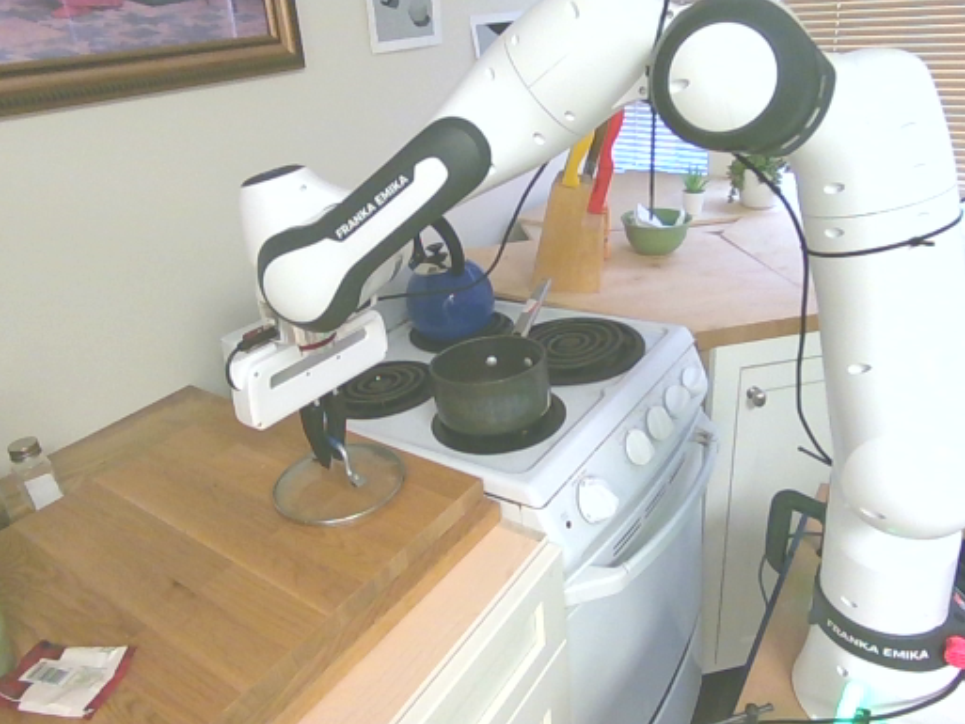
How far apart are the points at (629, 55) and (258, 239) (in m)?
0.405
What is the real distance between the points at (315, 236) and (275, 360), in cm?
20.0
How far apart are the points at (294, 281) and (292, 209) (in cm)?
12.4
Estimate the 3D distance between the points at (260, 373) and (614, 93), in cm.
45.1
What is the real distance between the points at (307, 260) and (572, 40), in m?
0.285
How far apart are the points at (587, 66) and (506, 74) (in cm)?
6.7
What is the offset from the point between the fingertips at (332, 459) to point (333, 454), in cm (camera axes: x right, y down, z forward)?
0.5, -0.9, -1.4
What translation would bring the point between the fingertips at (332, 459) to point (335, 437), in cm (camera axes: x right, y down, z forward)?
0.8, -3.0, -1.6
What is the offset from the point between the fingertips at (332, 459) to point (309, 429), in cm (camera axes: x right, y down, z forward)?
-2.0, -4.0, -3.0
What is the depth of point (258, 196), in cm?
75.2
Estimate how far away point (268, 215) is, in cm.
75.4
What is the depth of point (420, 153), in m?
0.614
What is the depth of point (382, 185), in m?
0.628
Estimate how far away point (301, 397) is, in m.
0.838
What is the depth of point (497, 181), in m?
0.641
